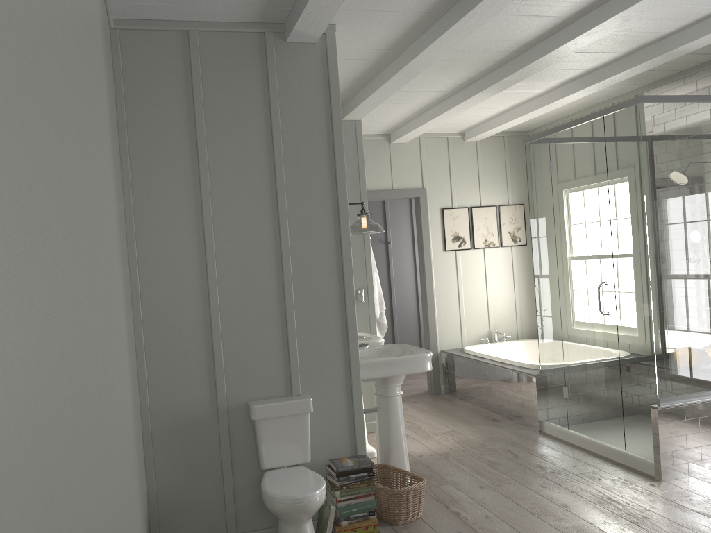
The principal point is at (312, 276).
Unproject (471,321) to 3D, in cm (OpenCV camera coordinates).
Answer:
(172, 49, 665)

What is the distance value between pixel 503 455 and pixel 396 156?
3282mm

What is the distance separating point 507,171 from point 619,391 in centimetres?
327

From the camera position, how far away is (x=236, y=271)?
3.24 metres

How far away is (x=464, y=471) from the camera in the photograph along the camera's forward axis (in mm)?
4170

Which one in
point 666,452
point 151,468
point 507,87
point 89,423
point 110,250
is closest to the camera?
point 89,423

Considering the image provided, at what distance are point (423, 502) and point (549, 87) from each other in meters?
3.45

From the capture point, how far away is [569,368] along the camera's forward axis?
15.1ft

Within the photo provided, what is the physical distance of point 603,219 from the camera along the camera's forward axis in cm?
412

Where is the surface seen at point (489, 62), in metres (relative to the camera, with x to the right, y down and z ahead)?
(1.22, -1.47, 4.24)

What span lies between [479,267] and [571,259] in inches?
86.6

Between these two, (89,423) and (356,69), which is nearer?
(89,423)

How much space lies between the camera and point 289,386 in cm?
331

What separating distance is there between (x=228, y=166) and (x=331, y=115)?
64 centimetres

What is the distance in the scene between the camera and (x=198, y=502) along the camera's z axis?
3187 millimetres

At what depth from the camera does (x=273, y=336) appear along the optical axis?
3.29m

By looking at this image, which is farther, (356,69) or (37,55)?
(356,69)

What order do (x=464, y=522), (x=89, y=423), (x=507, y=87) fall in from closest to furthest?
(x=89, y=423) → (x=464, y=522) → (x=507, y=87)

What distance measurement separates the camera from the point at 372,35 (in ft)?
11.7

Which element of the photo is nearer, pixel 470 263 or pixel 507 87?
pixel 507 87

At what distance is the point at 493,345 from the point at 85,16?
5.66 meters

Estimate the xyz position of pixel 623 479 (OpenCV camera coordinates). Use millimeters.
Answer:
(1941, 1268, 3830)

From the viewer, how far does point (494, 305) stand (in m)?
6.72
